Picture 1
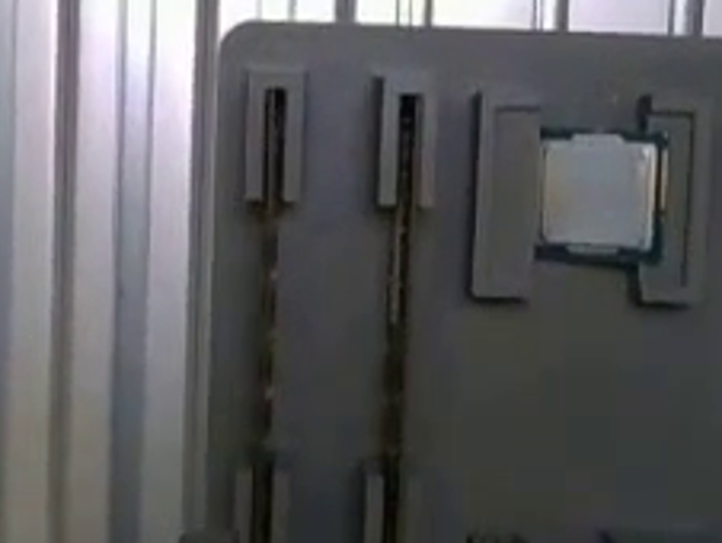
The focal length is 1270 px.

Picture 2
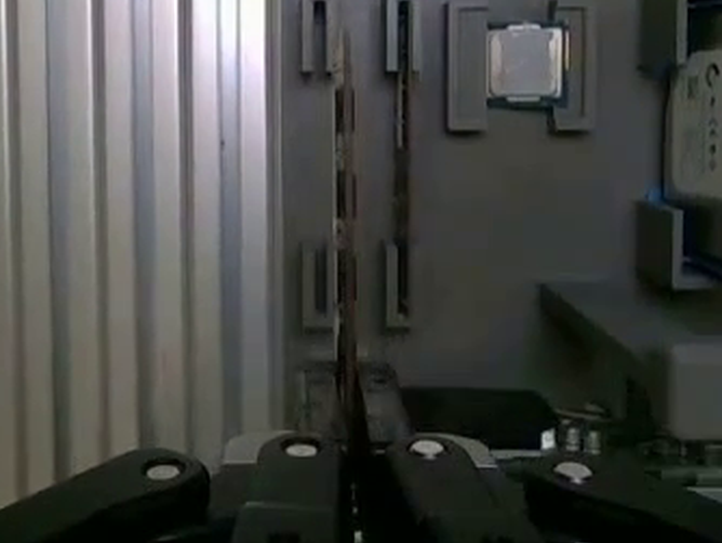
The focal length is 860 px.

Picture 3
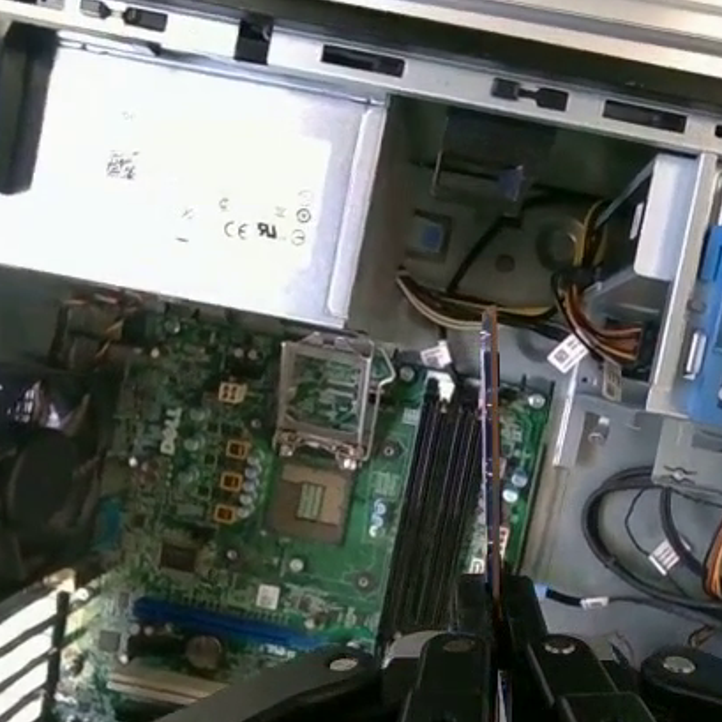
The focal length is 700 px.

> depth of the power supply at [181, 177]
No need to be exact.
about 9 inches
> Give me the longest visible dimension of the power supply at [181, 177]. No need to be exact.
about 5 inches
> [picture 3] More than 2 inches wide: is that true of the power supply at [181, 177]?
yes
